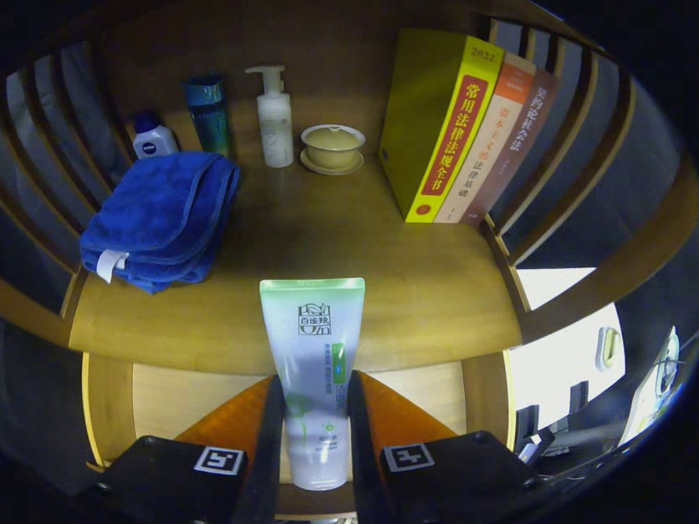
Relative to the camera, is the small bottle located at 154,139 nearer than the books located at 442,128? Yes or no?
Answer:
no
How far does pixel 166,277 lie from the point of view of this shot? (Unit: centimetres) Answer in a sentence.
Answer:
Measured from the camera, pixel 166,277 is 21.8 centimetres away.
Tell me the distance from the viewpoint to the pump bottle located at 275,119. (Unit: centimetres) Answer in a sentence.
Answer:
Measured from the camera, the pump bottle located at 275,119 is 30.5 centimetres away.
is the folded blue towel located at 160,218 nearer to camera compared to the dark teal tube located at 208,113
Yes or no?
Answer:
yes
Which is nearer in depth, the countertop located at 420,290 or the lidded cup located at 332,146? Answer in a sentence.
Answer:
Comparing how far the countertop located at 420,290 and the lidded cup located at 332,146 are from the camera, the nearer is the countertop.
